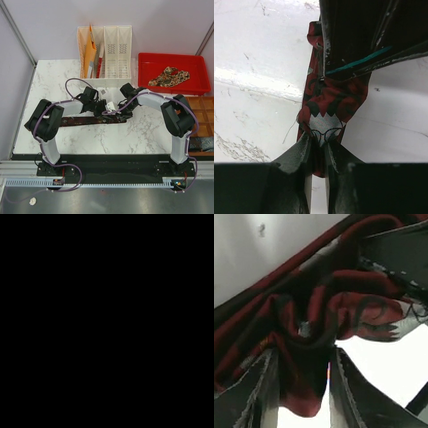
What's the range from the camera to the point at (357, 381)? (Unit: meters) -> about 0.110 meters
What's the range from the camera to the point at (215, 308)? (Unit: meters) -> about 0.142 meters
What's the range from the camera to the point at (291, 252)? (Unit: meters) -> about 0.159 meters
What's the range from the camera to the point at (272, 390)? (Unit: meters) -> about 0.129 meters
